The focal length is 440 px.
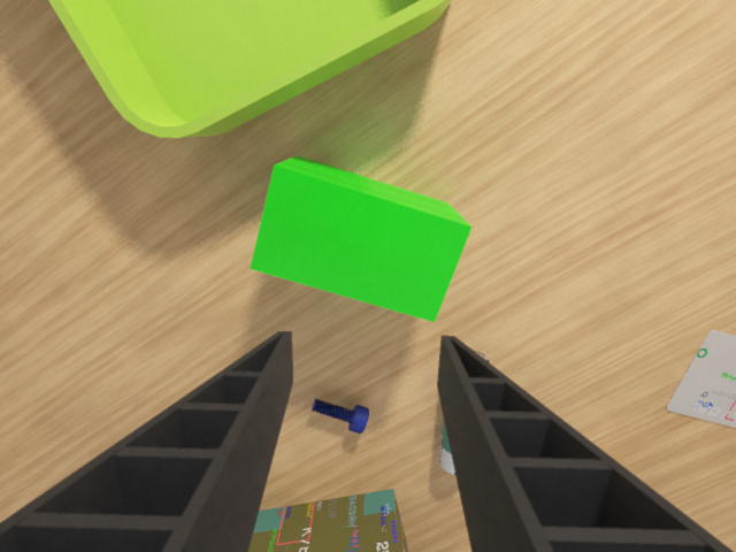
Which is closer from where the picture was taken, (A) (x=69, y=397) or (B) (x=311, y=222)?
(B) (x=311, y=222)

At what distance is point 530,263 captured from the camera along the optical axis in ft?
0.770

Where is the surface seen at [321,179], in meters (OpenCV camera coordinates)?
(-0.017, -0.036, 0.167)

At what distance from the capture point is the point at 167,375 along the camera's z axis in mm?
258

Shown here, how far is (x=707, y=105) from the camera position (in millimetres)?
209

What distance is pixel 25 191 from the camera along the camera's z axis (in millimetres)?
224

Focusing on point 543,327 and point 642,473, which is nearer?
point 543,327

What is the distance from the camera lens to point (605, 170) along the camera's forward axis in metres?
0.219

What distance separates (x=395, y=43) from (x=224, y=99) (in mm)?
82

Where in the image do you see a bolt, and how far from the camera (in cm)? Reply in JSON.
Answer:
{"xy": [345, 414], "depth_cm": 25.4}

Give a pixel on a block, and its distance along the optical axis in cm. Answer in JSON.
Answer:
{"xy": [359, 238], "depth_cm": 17.4}

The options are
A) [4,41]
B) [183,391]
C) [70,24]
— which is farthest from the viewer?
[183,391]

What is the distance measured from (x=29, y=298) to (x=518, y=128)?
0.272 metres

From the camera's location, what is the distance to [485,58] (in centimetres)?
20.3

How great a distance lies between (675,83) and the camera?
206 millimetres

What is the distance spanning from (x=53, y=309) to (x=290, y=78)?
18.8 cm

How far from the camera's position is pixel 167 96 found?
0.207 m

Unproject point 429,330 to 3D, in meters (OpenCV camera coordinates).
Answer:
(0.034, 0.030, 0.247)

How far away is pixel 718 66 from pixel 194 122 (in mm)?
232
